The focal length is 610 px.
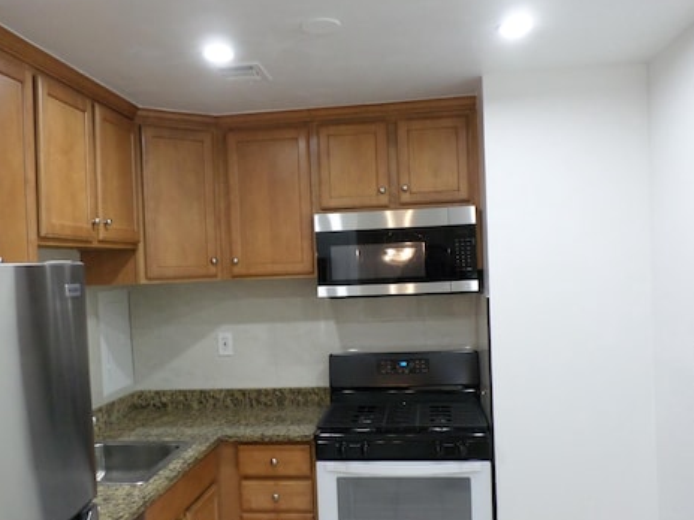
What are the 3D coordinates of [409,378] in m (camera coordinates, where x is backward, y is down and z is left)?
(-3.06, 0.60, -0.31)

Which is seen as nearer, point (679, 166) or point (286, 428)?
point (679, 166)

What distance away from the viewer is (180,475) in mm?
2138

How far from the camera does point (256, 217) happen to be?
2959 mm

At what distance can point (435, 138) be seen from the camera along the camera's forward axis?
9.41 feet

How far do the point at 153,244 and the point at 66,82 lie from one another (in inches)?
32.3

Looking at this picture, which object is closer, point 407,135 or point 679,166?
point 679,166

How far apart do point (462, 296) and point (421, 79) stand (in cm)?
113

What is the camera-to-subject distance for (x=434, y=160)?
287 cm

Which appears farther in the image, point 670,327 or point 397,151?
point 397,151

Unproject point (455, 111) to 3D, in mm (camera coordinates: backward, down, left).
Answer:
(-2858, -680, -497)

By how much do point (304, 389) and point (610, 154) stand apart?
1823 mm

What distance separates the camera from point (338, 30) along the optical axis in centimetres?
198

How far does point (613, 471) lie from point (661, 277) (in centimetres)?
81

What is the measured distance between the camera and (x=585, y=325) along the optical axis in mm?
2486

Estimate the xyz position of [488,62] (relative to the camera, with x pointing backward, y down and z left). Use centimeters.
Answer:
(-238, -75, -54)

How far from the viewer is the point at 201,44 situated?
2.05m

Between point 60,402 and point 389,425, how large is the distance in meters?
1.53

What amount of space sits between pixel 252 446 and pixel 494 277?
128cm

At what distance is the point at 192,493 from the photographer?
2.34 metres

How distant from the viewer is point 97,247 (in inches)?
93.9
